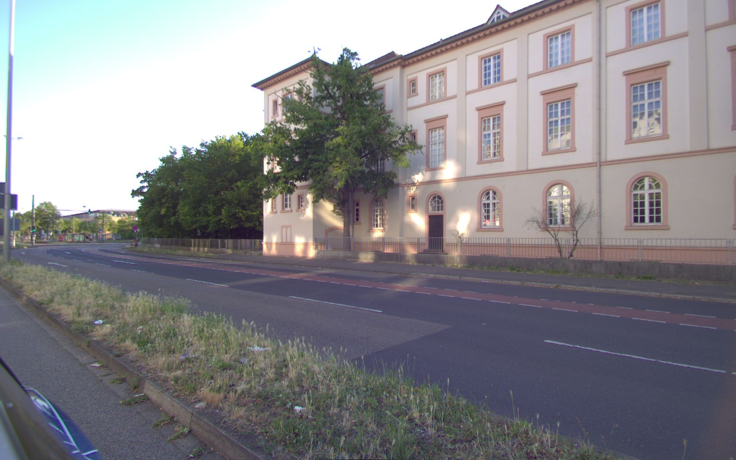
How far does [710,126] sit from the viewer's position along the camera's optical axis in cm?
1524

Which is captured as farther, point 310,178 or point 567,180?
point 310,178

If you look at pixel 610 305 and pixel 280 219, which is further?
pixel 280 219

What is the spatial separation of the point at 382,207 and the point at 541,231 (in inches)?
405

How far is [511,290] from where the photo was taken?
11635mm

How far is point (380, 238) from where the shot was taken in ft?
85.7

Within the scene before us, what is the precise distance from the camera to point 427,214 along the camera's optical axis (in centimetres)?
2412

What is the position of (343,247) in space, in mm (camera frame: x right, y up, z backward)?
(-1238, -1203, -24943)

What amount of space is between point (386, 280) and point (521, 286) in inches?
190

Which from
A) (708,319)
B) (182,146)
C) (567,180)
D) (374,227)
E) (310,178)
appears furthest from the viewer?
(182,146)

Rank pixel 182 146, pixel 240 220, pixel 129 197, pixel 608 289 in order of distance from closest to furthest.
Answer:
pixel 608 289 → pixel 240 220 → pixel 182 146 → pixel 129 197

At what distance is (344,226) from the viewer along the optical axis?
89.6 ft

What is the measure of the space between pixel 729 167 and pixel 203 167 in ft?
122

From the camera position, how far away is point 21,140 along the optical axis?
51.0 m

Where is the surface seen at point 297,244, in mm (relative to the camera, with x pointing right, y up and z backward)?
(-4473, -1072, -26242)

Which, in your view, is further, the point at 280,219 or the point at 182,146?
the point at 182,146

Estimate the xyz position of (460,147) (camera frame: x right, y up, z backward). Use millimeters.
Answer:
(5786, 4695, -22646)

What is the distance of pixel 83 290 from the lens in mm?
8308

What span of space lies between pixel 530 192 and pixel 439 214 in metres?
5.54

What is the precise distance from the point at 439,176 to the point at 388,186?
3.19 meters

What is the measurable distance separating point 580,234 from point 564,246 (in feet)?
2.89

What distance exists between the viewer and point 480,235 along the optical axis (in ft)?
71.2

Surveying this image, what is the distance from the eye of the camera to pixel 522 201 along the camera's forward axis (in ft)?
66.0
